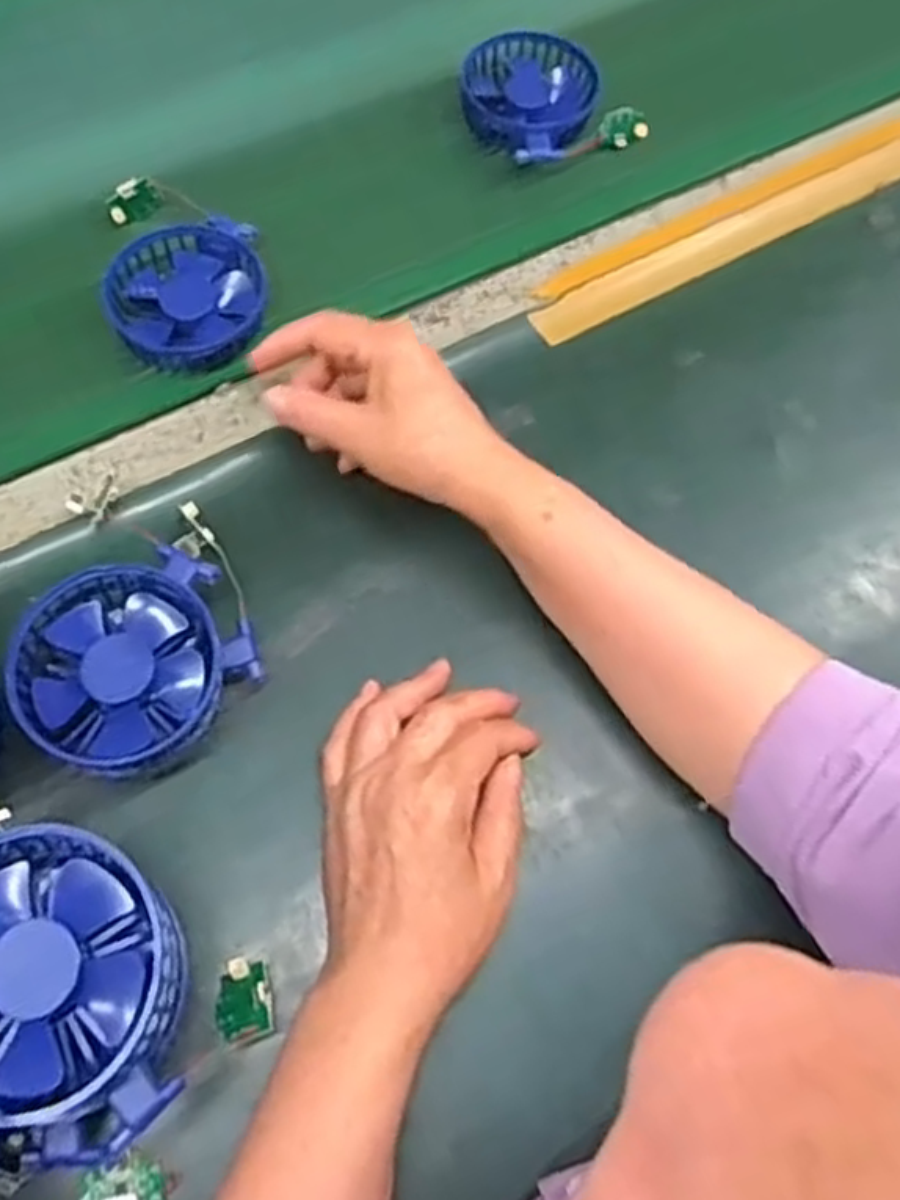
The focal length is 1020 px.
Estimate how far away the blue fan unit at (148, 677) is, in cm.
47.6
